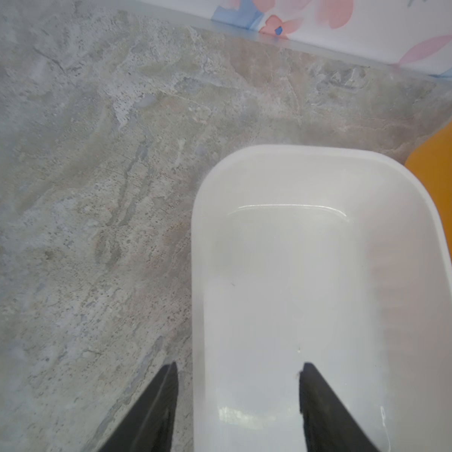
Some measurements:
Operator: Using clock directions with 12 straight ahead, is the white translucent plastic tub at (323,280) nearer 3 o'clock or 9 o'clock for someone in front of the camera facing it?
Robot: 9 o'clock
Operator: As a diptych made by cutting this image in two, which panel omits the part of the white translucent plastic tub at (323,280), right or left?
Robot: left
